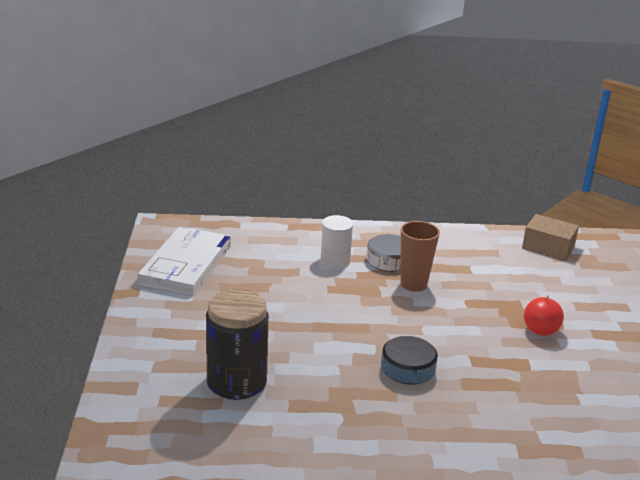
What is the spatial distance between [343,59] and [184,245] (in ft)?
13.431

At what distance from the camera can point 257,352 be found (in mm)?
1318

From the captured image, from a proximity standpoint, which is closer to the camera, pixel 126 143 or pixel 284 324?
pixel 284 324

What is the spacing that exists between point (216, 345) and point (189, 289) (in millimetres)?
287

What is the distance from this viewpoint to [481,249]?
177.1cm

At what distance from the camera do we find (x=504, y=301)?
1.616m

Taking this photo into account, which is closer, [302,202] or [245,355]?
[245,355]

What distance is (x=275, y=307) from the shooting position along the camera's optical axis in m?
1.565

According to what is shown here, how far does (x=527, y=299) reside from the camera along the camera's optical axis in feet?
5.334

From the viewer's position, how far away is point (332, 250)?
1.663 meters

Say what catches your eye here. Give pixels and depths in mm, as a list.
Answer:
- cup (417, 254): 1584 mm

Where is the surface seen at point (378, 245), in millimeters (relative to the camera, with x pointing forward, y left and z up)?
(1694, -107, -10)

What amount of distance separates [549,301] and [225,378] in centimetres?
55.1

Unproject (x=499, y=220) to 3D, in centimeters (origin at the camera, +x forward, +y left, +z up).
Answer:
(390.2, -75.4, 8.2)

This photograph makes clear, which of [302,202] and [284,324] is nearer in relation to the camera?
[284,324]

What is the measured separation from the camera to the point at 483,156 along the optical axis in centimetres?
446.5

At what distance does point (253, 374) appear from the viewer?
1.332 metres

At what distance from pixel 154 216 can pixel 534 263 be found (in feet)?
2.413
